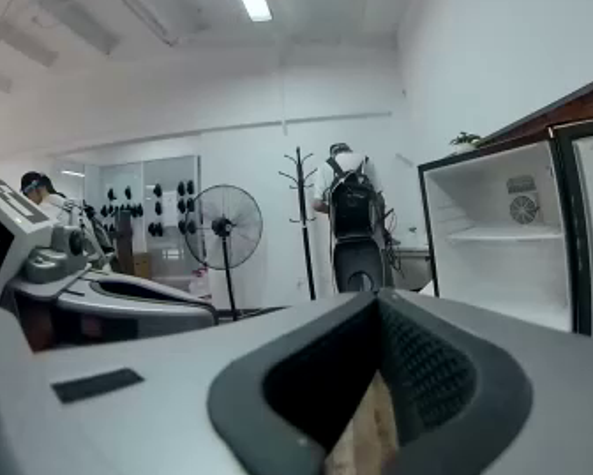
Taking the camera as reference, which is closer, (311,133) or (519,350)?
(519,350)

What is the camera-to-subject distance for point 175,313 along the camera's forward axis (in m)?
0.175

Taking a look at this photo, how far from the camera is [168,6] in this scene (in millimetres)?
2158

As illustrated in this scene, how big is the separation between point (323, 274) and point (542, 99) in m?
2.539

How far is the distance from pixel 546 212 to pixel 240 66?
10.760 ft

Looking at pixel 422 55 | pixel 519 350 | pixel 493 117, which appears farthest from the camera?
pixel 422 55

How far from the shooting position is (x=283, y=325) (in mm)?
81

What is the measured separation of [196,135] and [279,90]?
1.098m

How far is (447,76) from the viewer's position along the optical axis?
4.779 ft

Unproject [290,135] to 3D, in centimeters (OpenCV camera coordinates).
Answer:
(-10.1, -110.2, 281.7)

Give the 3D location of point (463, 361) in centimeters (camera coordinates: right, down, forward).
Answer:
(3.9, 3.3, 5.9)

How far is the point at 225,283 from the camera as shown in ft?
9.898

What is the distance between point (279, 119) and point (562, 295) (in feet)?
9.456

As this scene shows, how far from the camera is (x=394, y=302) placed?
9.7cm

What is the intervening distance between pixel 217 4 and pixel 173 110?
1326mm

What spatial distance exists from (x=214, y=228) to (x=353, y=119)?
1.839 m

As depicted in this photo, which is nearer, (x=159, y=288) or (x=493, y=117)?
(x=159, y=288)

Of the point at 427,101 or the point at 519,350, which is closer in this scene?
the point at 519,350

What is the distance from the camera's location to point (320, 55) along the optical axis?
2.624 m

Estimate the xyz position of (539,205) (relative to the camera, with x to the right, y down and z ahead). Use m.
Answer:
(0.629, -0.046, 0.521)

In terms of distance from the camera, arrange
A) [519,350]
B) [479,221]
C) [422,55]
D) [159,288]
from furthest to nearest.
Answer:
[422,55] > [479,221] > [159,288] > [519,350]

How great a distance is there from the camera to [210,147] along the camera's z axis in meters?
2.968

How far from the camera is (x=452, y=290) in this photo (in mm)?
721
